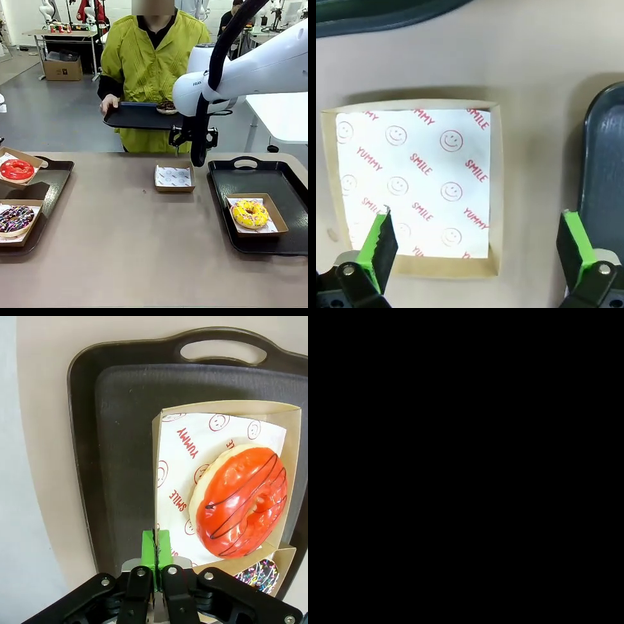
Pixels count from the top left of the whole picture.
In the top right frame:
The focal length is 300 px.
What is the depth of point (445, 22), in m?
0.211
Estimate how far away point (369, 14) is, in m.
0.208
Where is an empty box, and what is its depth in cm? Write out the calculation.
Position in the image: (411, 172)
Endpoints: (331, 193), (502, 187)
Apparent span = √((502 − 331)² + (193 − 187)²) = 171 px
Real span ≈ 13.9 cm
Depth = focal length × real span / apparent span = 300 × 13.9 / 171 = 24.4 cm
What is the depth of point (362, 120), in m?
0.226
